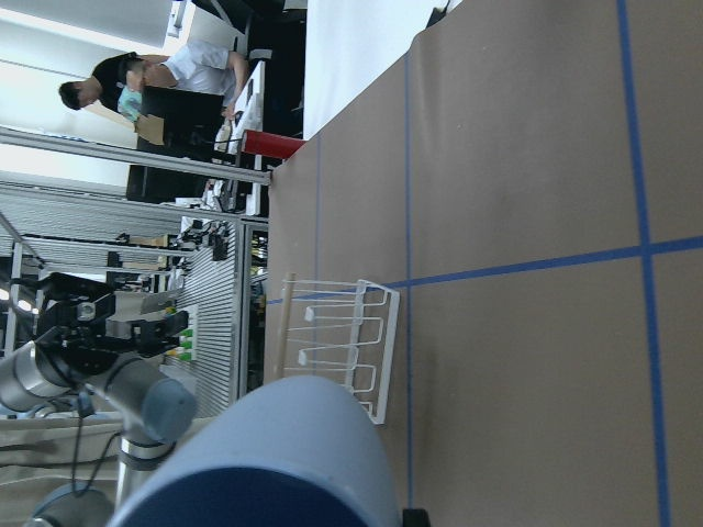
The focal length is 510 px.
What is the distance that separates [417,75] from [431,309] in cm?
38.5

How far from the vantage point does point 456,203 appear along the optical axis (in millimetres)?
710

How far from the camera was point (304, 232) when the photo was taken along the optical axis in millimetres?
1275

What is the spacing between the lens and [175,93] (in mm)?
2032

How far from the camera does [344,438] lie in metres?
0.14

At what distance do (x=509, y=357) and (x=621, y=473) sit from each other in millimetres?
171

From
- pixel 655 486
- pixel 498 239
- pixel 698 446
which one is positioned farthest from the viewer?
pixel 498 239

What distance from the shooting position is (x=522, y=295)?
0.58 m

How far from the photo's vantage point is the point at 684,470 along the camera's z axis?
1.339 ft

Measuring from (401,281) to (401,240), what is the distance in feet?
0.22

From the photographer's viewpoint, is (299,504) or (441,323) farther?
(441,323)

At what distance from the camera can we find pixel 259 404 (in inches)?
6.11

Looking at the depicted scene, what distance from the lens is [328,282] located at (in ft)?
3.57

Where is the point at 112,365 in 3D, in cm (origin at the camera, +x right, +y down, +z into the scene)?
(-31.9, 13.8, 67.6)

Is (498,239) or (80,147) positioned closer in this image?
(498,239)

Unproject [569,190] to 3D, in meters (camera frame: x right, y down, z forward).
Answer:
(0.229, -0.075, 0.533)

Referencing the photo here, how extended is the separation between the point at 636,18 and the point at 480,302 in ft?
1.14

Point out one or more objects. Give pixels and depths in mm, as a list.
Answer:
- rack [341,340]: 1036 mm
- cup [275,462]: 119 mm
